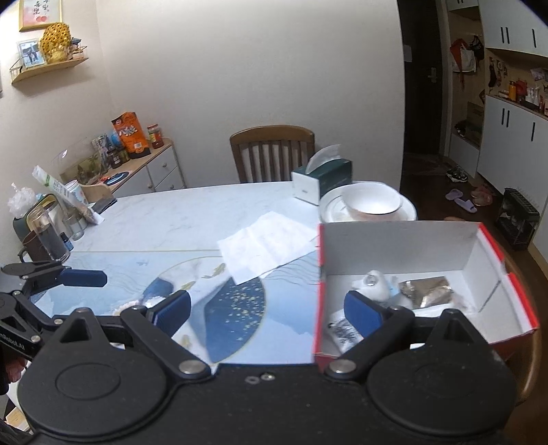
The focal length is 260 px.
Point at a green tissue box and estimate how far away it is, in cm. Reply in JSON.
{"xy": [322, 180], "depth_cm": 57.3}
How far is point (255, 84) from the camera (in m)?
1.12
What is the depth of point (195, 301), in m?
0.42
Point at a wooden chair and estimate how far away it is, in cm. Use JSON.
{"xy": [272, 150], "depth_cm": 131.4}
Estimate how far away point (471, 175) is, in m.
2.00
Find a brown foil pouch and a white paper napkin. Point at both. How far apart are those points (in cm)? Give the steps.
Brown foil pouch: pixel (428, 289), depth ≈ 31.1 cm
White paper napkin: pixel (267, 246), depth ≈ 50.9 cm
Difference in the image plane ≈ 24.1 cm
Depth difference = 50.9 − 31.1 = 19.8 cm
Distance = √(difference in the image plane² + depth difference²) = √(24.1² + 19.8²) = 31.2 cm
